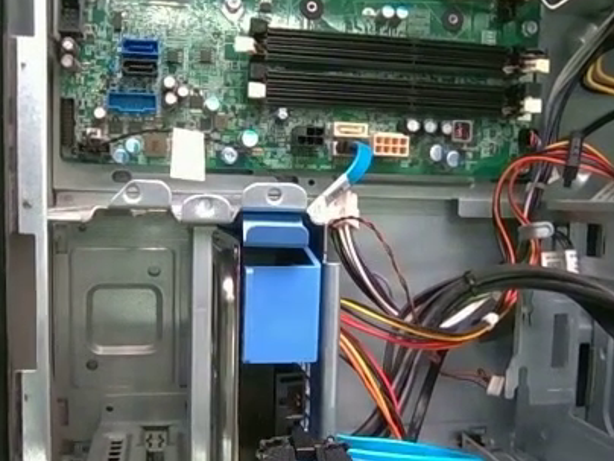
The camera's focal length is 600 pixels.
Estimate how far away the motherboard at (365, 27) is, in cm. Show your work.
Real size ≈ 24.7 cm
Edge pixels: (56, 27), (538, 27)
Size in the image = 538 − 56 = 482 px
Distance = focal length × real size ÷ size in the image = 600 × 24.7 ÷ 482 = 30.7 cm
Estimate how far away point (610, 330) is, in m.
0.245
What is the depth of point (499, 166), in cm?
32.5
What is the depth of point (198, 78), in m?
0.293
